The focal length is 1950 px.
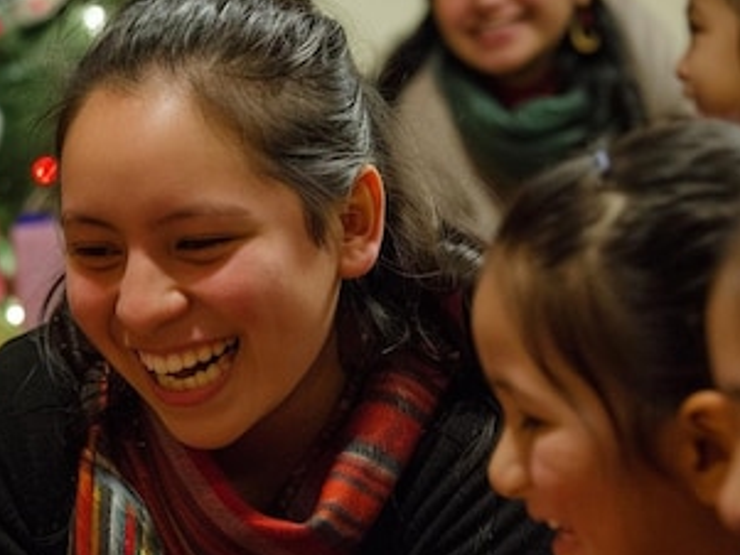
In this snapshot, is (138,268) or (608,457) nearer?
(608,457)

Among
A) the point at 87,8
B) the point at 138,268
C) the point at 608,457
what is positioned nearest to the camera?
the point at 608,457

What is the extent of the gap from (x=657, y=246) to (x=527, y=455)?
5.7 inches

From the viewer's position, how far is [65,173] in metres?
1.57

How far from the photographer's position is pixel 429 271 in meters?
1.72

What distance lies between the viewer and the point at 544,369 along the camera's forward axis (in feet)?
3.64

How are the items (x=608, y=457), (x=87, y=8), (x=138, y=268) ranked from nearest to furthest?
(x=608, y=457)
(x=138, y=268)
(x=87, y=8)

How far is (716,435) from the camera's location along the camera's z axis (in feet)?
3.48

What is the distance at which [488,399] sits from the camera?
1710 mm

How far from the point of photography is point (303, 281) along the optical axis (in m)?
1.58

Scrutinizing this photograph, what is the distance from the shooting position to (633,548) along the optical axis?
1.11 meters

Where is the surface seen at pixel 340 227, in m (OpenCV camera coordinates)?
(-0.02, -0.04, 1.64)

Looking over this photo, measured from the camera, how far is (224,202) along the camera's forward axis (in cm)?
153

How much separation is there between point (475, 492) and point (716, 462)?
23.4 inches

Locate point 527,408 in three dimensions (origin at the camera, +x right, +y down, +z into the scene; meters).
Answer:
(0.09, 0.08, 1.13)

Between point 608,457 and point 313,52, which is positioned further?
point 313,52

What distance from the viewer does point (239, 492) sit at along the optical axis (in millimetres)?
1661

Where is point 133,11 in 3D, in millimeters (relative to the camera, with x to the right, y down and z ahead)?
(-205, -232, 1690)

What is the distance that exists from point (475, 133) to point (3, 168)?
1050 mm

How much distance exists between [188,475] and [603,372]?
1.94 feet

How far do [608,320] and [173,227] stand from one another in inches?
20.8

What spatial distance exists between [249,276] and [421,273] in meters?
0.22
